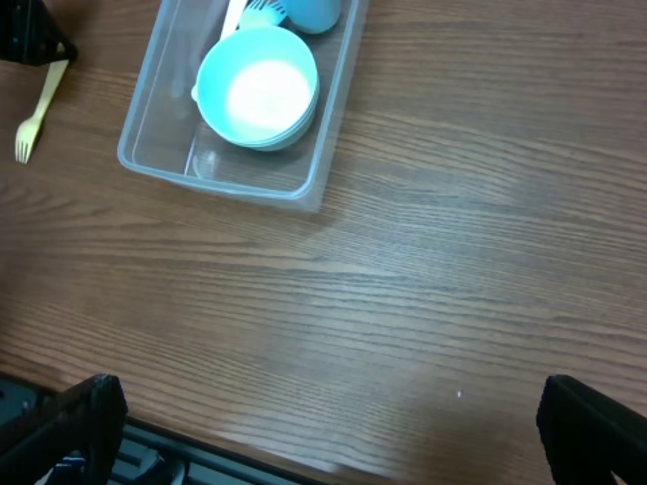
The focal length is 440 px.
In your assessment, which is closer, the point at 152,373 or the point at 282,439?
the point at 282,439

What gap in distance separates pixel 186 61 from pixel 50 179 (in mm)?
222

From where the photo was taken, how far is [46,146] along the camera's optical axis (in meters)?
0.53

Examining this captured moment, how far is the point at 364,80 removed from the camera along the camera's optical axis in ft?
1.53

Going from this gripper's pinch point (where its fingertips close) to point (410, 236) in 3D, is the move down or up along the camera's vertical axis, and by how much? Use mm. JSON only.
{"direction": "up", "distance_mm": 40}

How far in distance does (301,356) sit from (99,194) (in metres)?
0.30

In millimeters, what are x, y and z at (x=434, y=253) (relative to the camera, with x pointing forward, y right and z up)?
(422, 108, -11)

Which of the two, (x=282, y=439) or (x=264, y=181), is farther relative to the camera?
(x=264, y=181)

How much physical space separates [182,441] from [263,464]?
0.08 meters

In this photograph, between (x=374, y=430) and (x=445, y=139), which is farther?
(x=445, y=139)

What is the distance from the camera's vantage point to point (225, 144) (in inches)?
19.08

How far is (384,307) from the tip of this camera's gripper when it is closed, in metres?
0.33

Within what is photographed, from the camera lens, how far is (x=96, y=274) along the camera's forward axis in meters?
0.49

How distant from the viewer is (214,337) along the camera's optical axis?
1.470 feet

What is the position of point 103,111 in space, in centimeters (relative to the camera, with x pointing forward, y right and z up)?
(52.2, -26.4, 15.8)

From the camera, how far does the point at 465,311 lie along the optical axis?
1.338ft

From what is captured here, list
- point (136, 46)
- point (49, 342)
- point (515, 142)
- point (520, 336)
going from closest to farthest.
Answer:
point (520, 336)
point (515, 142)
point (49, 342)
point (136, 46)

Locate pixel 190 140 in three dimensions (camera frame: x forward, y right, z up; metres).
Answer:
(0.494, -0.150, 0.115)

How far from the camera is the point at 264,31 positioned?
431 mm

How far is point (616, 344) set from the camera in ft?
1.25

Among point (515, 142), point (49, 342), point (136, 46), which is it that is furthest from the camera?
point (136, 46)

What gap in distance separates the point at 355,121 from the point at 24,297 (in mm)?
422

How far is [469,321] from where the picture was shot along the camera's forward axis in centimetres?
40.6

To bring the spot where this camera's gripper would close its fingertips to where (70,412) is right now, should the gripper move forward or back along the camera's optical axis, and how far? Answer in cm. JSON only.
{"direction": "back", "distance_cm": 1.7}

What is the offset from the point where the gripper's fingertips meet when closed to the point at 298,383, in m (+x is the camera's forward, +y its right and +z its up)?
(0.329, -0.024, -0.102)

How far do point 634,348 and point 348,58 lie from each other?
367 mm

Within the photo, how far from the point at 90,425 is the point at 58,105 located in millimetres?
570
